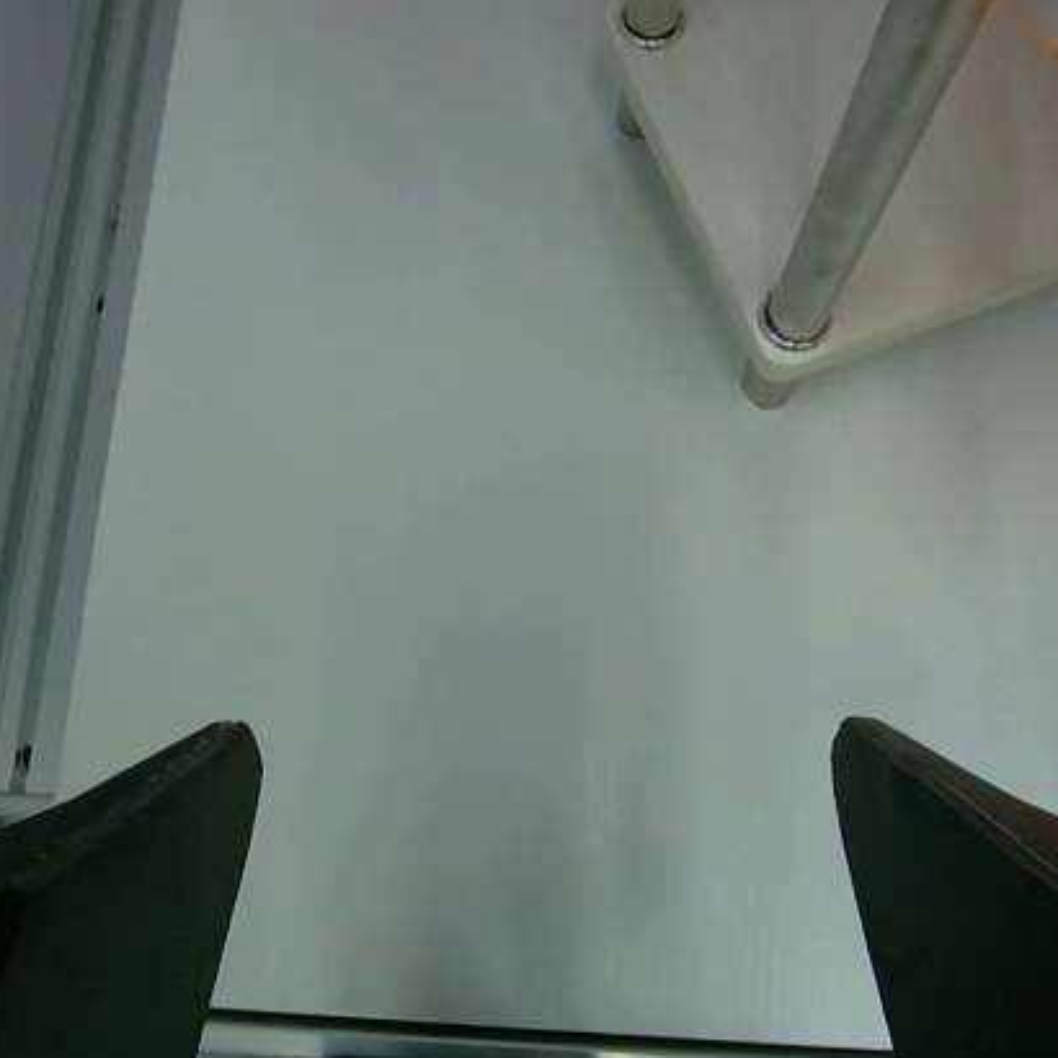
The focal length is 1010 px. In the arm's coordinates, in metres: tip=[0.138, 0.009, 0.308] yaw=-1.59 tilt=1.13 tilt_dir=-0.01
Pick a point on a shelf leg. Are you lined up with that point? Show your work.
Shelf leg: at (925, 34)
Where the gripper would land if lowered straight down: (563, 838)
Error right in the image ≈ 0.098 m
Error up in the image ≈ 0.193 m
Image right, in the arm's axes = (cos(yaw), sin(yaw)) = (cos(-1.59), sin(-1.59)) = (-0.019, -1.000)
Image up, in the arm's axes = (-sin(yaw), cos(yaw)) = (1.000, -0.019)
Move = error right × image right + error up × image up = 0.098 × (-0.019, -1.000) + 0.193 × (1.000, -0.019) = (0.191, -0.102) m
New position = tip + move = (0.138, 0.009) + (0.191, -0.102) = (0.329, -0.093) m
Distance to move = √(0.191² + (-0.102)²) = 0.217 m
Lined up (within 0.02 m)? 0.217 ≥ 0.02, so no
